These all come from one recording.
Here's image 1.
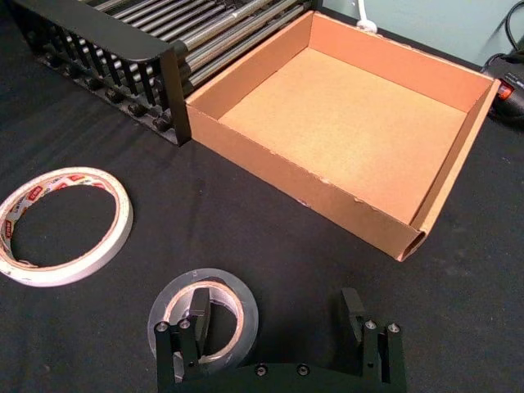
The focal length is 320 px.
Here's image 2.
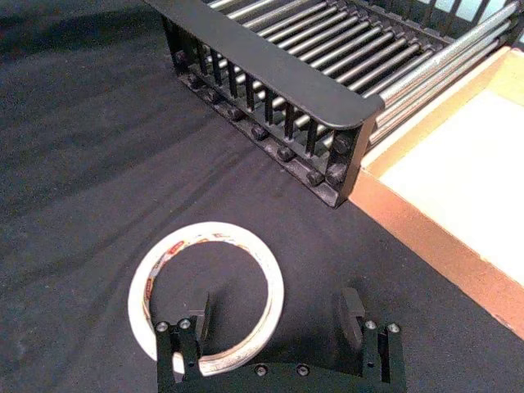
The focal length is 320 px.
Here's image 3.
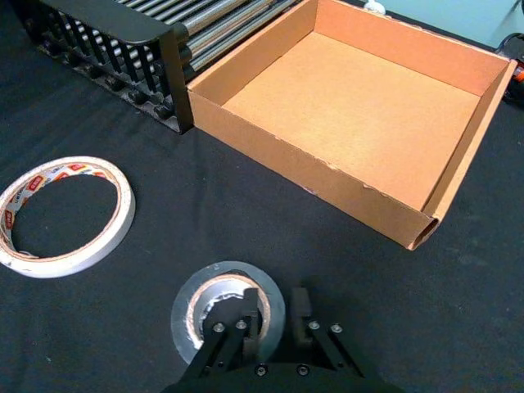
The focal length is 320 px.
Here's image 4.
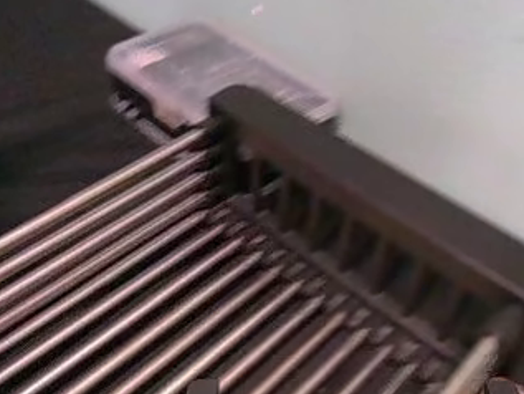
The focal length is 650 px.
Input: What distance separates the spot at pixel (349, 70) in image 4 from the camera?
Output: 0.441 m.
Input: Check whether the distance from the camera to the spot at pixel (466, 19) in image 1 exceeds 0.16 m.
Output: Yes.
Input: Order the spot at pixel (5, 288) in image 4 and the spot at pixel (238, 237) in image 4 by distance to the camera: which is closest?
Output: The spot at pixel (5, 288) in image 4.
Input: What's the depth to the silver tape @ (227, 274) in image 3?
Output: 0.187 m.
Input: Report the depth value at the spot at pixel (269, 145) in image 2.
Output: 0.266 m.
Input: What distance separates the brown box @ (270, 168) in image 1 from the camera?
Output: 0.242 m.
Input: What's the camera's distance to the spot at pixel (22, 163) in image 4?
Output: 0.468 m.
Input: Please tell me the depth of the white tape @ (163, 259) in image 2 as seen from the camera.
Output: 0.212 m.
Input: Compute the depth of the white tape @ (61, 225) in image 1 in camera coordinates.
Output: 0.230 m.
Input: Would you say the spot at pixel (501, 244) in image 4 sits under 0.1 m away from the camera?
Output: No.
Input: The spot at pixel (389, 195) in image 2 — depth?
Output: 0.200 m.
